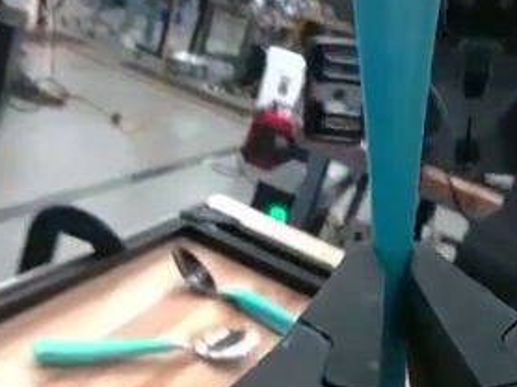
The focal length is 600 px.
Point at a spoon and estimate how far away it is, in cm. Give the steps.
Location: (222, 345)
Opposite edges: (34, 351), (257, 344)
Size in the image = √((257 - 34)² + (351 - 344)²) = 223 px
Real size ≈ 19.2 cm
Distance = focal length · real size / size in the image = 600 · 19.2 / 223 = 51.7 cm
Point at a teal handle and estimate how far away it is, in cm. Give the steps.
Location: (60, 354)
Opposite edges: (34, 354), (171, 351)
Size in the image = √((171 - 34)² + (354 - 351)²) = 137 px
Real size ≈ 11.1 cm
Distance = focal length · real size / size in the image = 600 · 11.1 / 137 = 48.6 cm
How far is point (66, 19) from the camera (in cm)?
515.0
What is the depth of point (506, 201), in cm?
64.2
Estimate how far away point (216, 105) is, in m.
5.359
